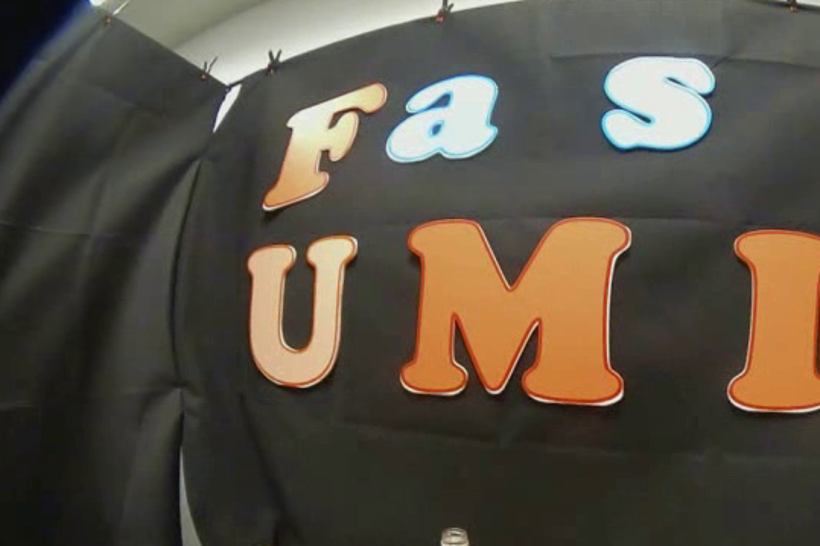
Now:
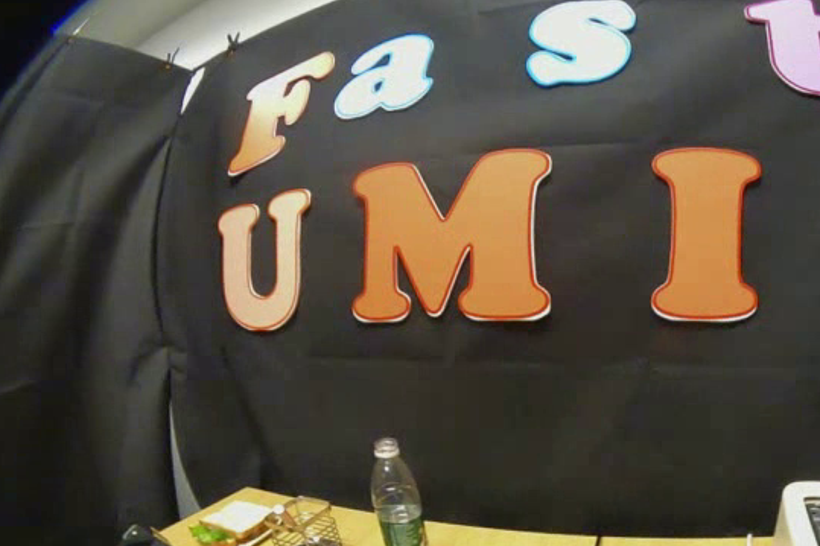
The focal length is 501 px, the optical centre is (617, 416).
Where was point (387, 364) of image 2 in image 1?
[433, 438]
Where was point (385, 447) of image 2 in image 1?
[453, 539]
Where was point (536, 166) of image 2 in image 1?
[614, 239]
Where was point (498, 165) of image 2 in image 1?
[573, 234]
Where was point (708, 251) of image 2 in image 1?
[785, 340]
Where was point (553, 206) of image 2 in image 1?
[629, 284]
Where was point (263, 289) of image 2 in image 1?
[297, 342]
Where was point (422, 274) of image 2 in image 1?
[482, 346]
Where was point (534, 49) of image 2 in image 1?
[610, 107]
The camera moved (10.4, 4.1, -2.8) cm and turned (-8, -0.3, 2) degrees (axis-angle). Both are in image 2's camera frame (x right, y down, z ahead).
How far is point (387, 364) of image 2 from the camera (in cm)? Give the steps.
Same point in image 1: (433, 438)
Lens distortion: too large to triangulate
Depth by eye ≈ 76.1 cm
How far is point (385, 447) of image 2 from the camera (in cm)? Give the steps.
Same point in image 1: (453, 539)
Lens distortion: too large to triangulate
Depth by eye ≈ 56.2 cm
